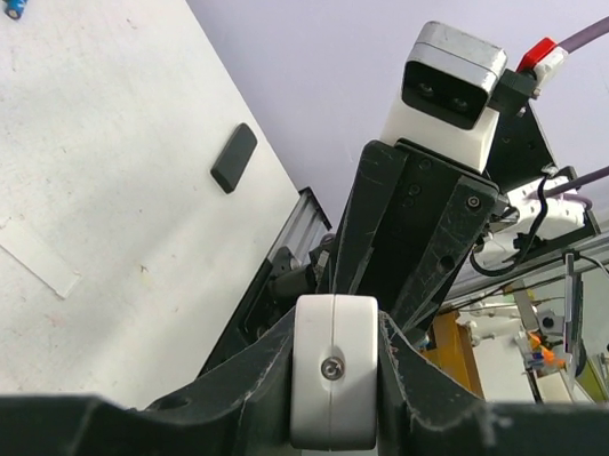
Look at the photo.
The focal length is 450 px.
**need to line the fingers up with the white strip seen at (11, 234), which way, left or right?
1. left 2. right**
1. left

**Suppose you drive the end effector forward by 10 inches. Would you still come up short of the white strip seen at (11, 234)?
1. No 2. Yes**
1. No

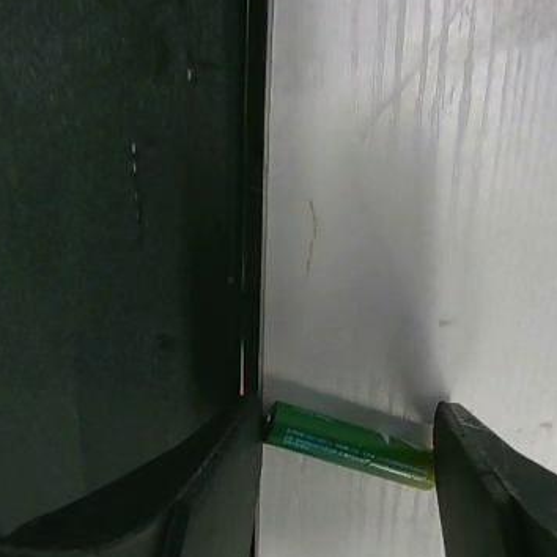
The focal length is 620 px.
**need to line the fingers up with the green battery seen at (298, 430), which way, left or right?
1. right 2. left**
2. left

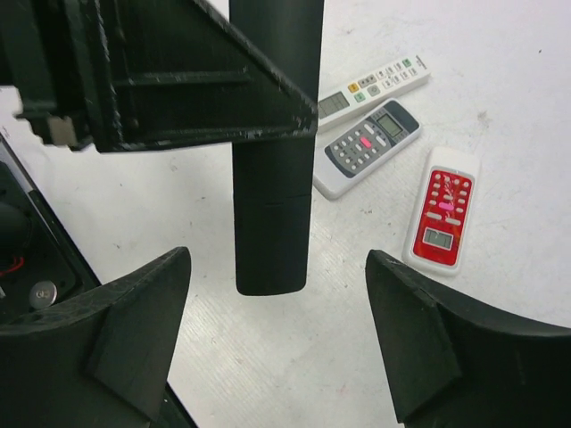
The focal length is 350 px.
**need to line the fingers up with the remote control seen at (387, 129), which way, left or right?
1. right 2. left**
1. right

